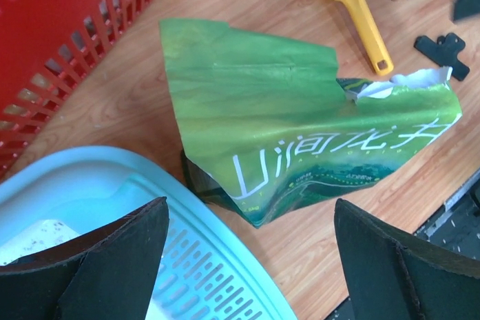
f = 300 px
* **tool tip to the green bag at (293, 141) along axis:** 0.052 m
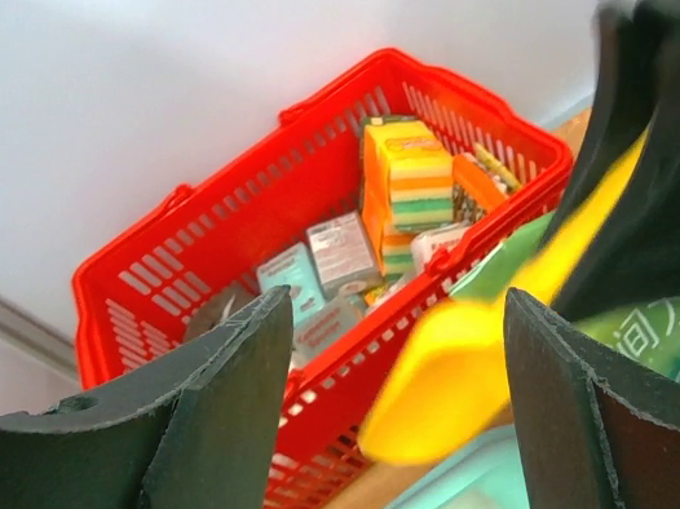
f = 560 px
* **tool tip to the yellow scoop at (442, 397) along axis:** 0.030 m
